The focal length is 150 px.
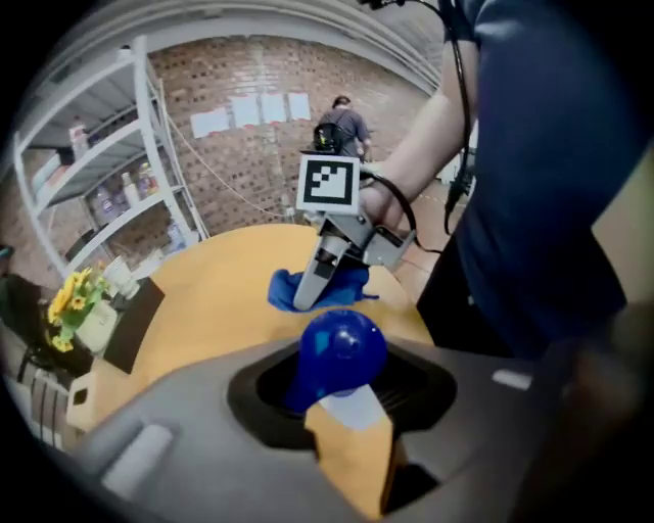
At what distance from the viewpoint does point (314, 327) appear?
0.077 m

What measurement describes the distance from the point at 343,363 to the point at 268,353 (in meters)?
0.039

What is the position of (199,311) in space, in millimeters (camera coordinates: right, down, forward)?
(-302, 116, 272)

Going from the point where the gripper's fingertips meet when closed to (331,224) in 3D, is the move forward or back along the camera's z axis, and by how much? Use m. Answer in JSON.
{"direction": "forward", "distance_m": 0.056}

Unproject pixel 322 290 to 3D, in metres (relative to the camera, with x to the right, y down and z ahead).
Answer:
(-0.015, 0.041, 0.201)

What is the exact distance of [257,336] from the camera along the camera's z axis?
230 millimetres

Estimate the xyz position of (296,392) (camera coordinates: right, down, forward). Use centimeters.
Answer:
(-2.0, 7.4, 6.8)

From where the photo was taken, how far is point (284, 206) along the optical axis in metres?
1.616

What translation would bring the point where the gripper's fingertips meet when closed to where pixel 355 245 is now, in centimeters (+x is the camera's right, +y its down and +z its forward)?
(1.7, -7.0, 7.0)

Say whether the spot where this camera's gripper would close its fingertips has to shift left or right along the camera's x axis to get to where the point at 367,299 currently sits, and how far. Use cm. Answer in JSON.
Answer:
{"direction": "right", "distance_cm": 5.3}

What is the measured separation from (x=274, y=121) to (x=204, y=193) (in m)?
0.928

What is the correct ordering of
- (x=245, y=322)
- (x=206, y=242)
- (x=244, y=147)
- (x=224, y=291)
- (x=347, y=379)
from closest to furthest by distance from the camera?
(x=347, y=379)
(x=245, y=322)
(x=224, y=291)
(x=206, y=242)
(x=244, y=147)

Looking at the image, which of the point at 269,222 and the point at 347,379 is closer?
the point at 347,379

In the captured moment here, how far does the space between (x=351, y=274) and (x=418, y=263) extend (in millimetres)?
1686

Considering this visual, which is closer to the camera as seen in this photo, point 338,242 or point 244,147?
point 338,242

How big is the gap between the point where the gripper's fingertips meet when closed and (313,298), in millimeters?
81

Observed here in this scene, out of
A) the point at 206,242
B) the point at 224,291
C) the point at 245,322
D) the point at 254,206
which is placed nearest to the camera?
the point at 245,322

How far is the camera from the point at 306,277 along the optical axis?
17.5 centimetres

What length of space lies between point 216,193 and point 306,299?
151.5 centimetres

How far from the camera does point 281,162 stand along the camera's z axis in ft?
4.481

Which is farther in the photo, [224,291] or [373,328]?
[224,291]

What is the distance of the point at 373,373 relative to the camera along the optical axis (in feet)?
0.223

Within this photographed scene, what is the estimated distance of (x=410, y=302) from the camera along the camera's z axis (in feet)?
0.841

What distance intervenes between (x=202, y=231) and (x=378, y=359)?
1.487m

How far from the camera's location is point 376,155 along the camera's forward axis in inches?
82.79

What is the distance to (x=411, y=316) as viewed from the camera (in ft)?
0.777
